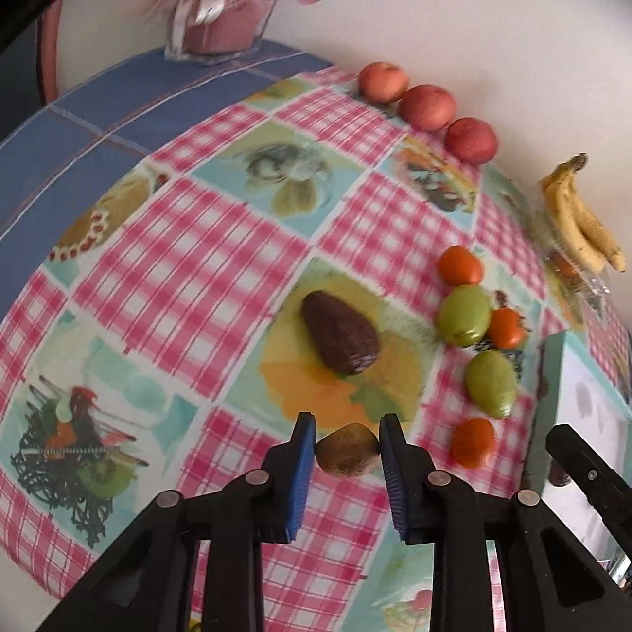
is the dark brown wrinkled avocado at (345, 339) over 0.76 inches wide yes
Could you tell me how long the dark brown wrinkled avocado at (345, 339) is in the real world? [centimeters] 5.3
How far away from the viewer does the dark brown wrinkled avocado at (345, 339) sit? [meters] 0.161
